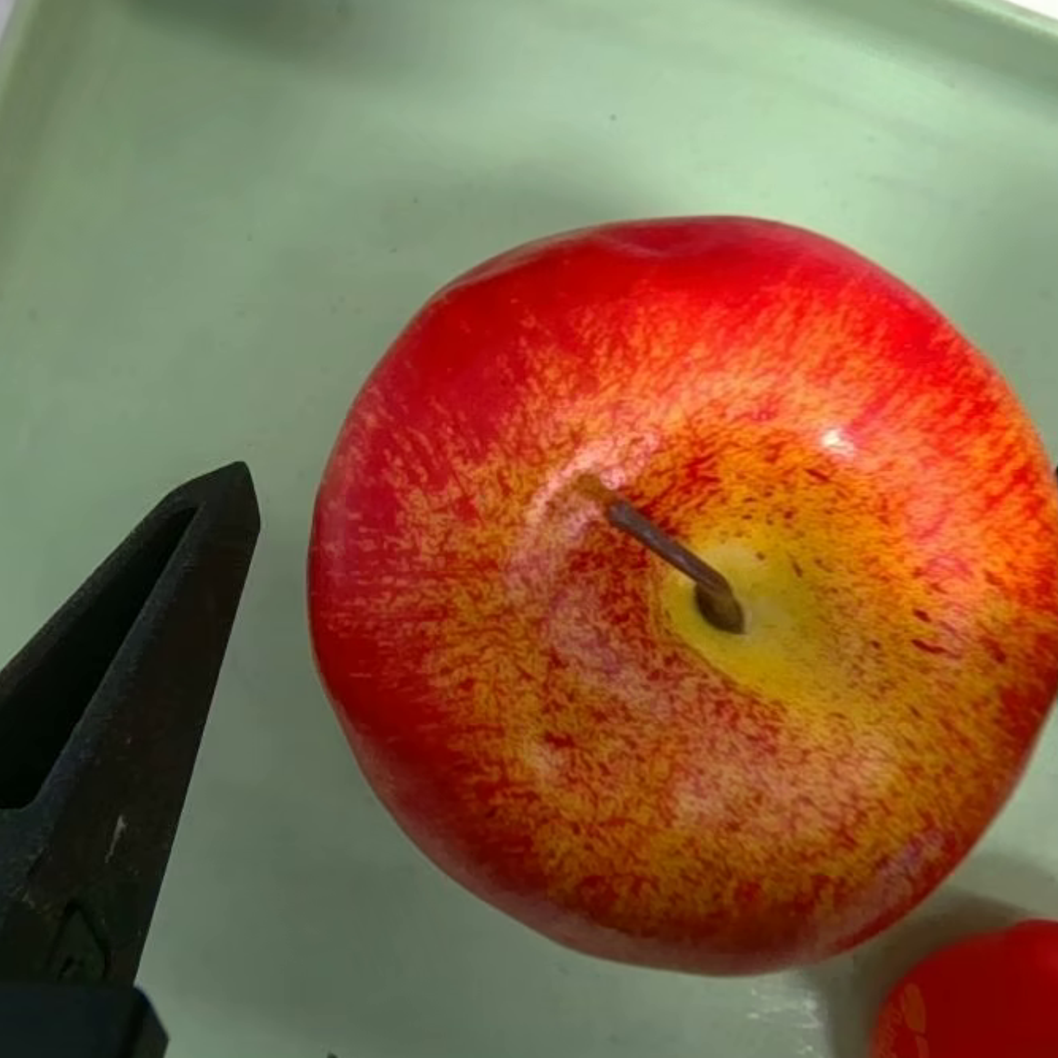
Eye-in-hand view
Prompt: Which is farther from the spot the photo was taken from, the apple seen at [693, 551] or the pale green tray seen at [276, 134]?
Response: pale green tray

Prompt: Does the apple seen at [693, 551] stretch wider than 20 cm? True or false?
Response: False.

